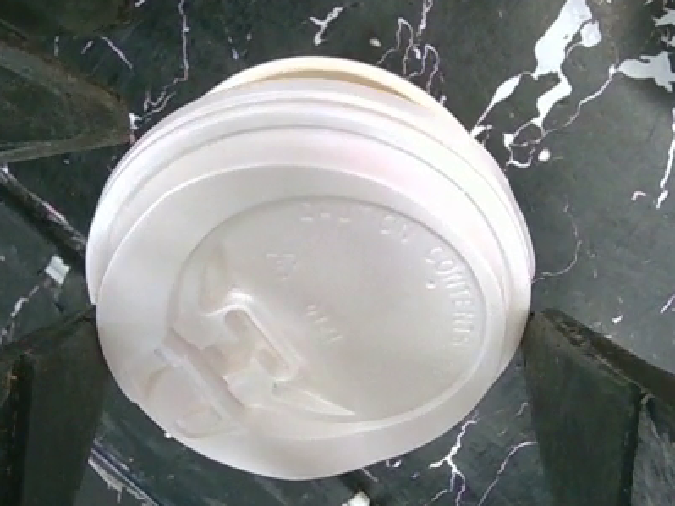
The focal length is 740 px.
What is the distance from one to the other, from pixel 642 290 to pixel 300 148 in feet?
0.592

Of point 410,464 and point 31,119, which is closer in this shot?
point 31,119

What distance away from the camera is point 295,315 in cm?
14.5

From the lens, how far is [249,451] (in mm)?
154

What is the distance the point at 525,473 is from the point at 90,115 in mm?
223

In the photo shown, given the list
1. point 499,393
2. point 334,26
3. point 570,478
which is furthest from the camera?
point 499,393

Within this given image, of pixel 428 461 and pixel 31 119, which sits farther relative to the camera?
pixel 428 461

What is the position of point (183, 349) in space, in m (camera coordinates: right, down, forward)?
(-0.030, 0.019, 0.147)

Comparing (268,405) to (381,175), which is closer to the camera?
(381,175)

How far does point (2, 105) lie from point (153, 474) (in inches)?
9.21

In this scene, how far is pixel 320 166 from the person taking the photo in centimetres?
13.0

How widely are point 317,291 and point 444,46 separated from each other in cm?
14.6

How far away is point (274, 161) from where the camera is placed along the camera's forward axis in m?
0.130

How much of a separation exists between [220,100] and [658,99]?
0.569 ft

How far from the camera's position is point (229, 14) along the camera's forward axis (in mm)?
271

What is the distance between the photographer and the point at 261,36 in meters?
0.270

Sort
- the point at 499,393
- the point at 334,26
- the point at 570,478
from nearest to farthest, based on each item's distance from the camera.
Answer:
the point at 570,478, the point at 334,26, the point at 499,393

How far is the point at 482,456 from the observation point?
296 mm

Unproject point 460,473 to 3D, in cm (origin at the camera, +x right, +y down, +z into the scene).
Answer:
(5.0, 8.9, 30.0)

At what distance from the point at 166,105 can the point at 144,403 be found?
16.3 cm

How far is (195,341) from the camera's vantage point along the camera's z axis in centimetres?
14.7

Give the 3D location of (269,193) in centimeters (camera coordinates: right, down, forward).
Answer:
(-1.2, -1.1, 13.3)

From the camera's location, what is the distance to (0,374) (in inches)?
4.14
